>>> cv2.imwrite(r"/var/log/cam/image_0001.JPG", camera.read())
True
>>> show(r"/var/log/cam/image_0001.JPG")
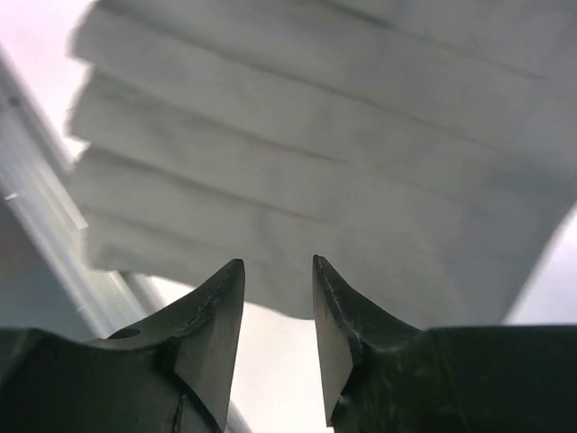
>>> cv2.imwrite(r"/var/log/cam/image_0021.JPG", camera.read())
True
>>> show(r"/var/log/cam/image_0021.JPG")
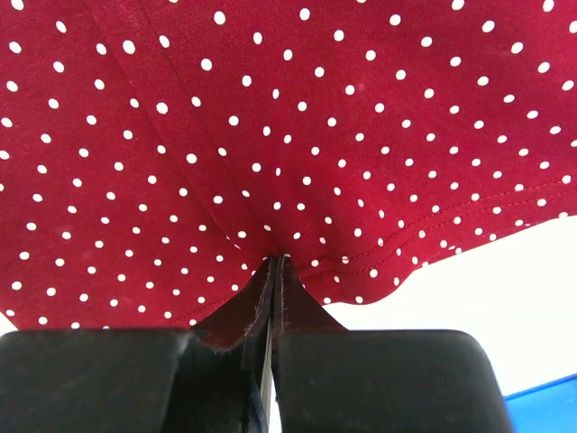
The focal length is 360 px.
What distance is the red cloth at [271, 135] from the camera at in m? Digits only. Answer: 0.130
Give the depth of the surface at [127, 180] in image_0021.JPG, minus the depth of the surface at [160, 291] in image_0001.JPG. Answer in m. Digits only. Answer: -0.240
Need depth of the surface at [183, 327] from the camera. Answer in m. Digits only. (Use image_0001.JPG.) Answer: 0.077
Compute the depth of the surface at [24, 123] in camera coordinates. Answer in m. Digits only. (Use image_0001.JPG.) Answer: 0.398
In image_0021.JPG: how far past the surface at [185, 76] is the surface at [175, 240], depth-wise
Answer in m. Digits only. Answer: 0.030
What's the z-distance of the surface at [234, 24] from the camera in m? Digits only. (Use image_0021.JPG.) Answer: 0.111
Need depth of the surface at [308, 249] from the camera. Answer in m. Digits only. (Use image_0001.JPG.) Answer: 0.287
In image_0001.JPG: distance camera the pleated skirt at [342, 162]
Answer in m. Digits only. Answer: 0.256
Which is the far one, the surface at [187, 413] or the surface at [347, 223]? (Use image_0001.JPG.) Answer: surface at [347, 223]
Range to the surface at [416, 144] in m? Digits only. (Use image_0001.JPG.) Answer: 0.233
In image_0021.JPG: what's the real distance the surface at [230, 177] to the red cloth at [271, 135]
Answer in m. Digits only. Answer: 0.022
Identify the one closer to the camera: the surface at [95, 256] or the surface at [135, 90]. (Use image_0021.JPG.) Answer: surface at [135, 90]
